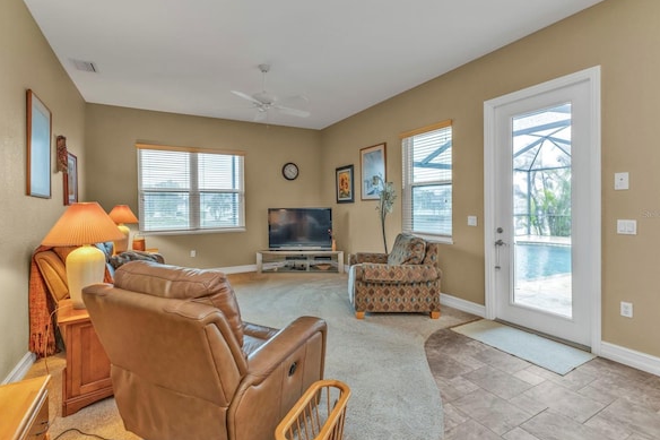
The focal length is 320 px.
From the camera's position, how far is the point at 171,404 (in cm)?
135

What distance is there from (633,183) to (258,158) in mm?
5269

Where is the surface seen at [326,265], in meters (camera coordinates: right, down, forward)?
(-0.08, 0.83, 6.00)

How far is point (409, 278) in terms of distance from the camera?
3.54 metres

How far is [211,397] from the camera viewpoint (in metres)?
1.23

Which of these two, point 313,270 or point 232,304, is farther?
point 313,270

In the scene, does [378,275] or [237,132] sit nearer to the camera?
[378,275]

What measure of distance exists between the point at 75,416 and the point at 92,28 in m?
3.08

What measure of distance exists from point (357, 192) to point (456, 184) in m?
2.07

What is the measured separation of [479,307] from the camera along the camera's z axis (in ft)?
12.1

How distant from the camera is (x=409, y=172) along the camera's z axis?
466 centimetres

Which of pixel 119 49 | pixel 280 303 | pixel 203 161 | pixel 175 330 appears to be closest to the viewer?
pixel 175 330

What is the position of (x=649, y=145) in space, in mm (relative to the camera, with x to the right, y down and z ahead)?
(2346, -552, 2436)

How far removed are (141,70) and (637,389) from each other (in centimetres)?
533

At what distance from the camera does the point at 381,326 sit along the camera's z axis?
3378 millimetres

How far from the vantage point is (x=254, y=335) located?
6.69ft

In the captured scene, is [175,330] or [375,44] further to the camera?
[375,44]

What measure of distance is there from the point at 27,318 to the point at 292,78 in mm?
3522

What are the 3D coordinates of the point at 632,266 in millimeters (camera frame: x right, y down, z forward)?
(2310, 352, 2549)

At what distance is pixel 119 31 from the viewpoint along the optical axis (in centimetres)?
285

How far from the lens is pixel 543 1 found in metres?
2.62

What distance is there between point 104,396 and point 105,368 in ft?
0.60

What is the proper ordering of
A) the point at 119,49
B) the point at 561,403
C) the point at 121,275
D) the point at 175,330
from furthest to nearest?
the point at 119,49 > the point at 561,403 > the point at 121,275 > the point at 175,330
